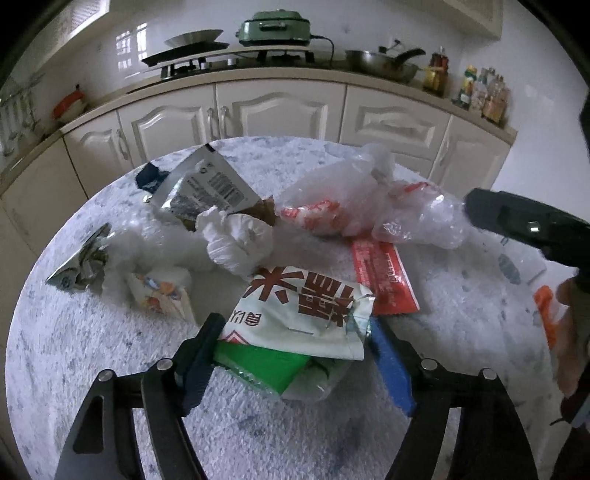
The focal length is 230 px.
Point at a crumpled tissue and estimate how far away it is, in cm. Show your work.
Pixel: (235, 240)
Edge pixels: (196, 218), (267, 258)
Span in pixels = √((267 - 196)² + (258 - 218)²) = 81 px
True span ≈ 5.3 cm
Depth = focal length × true span / span in pixels = 230 × 5.3 / 81 = 15.0 cm
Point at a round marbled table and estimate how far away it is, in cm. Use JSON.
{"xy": [257, 442], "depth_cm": 9.5}
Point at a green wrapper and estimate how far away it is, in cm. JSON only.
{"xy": [257, 363], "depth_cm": 9.3}
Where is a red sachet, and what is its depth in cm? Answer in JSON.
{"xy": [383, 280], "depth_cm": 15.4}
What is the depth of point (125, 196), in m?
0.221
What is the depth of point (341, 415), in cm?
10.7
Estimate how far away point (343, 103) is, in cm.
60.1
